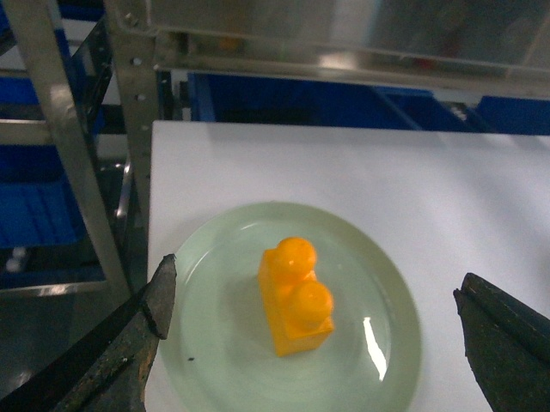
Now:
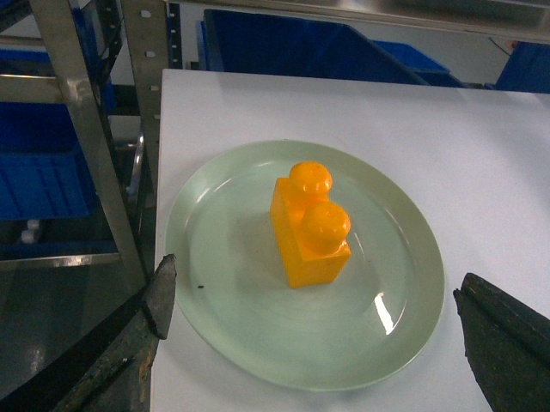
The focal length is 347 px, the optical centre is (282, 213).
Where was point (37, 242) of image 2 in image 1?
[23, 271]
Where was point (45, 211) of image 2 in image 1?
[31, 239]
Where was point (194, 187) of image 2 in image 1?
[184, 256]
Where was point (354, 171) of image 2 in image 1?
[338, 230]
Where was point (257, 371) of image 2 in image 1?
out of view
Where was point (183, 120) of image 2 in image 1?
[173, 177]
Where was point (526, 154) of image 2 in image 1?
[502, 200]
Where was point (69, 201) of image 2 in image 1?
[56, 229]
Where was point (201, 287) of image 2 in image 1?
[191, 359]
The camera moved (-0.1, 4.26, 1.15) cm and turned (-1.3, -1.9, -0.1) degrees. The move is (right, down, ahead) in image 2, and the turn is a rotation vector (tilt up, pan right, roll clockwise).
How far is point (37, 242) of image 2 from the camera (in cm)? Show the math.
In image 1: (23, 271)
Lens distortion: small
With the camera's turn undone = (23, 271) rotated by (1.3, 1.9, 0.1) degrees = (41, 261)
Parallax in y = 261 − 242 = 19 px
Pixels from centre = 261 − 213 = 48 px
Depth = (focal length × move down − pixels from centre × move ahead) / parallax = (347 × 4.26 − 48 × 1.15) / 19 = (1478.22 − 55.2) / 19 = 1423.02 / 19 = 74.9 cm
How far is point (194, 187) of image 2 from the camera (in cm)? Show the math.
In image 1: (184, 256)
Lens distortion: small
With the camera's turn undone = (184, 256) rotated by (1.3, 1.9, 0.1) degrees = (196, 248)
Parallax in y = 248 − 187 = 61 px
Pixels from centre = 248 − 213 = 35 px
Depth = (focal length × move down − pixels from centre × move ahead) / parallax = (347 × 4.26 − 35 × 1.15) / 61 = (1478.22 − 40.25) / 61 = 1437.97 / 61 = 23.6 cm
